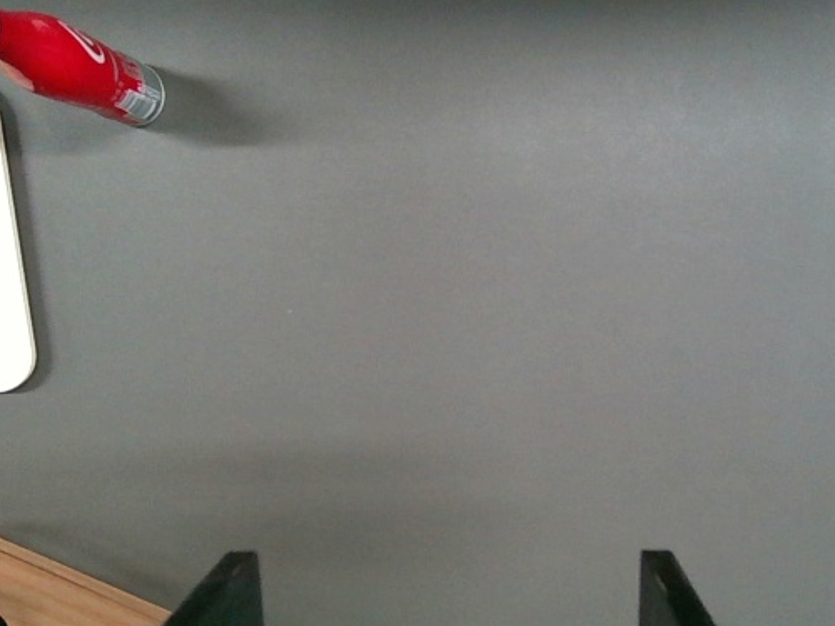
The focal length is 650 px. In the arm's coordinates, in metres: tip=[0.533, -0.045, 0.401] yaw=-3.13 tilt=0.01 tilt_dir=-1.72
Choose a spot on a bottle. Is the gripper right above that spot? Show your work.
Bottle: at (50, 57)
Going straight down, the gripper lands at: (474, 347)
Error right in the image: about -0.255 m
Error up in the image: about 0.204 m
Image right, in the arm's axes = (cos(yaw), sin(yaw)) = (cos(-3.13), sin(-3.13)) = (-1.000, -0.012)
Image up, in the arm's axes = (-sin(yaw), cos(yaw)) = (0.012, -1.000)
Move = error right * image right + error up * image up = -0.255 * (-1.000, -0.012) + 0.204 * (0.012, -1.000) = (0.257, -0.201) m
Goal = tip + move = (0.533, -0.045) + (0.257, -0.201) = (0.790, -0.246) m
Length of the move = sqrt(0.257^2 + (-0.201)^2) = 0.326 m
Lined up (within 0.02 m)? 0.326 >= 0.02, so no
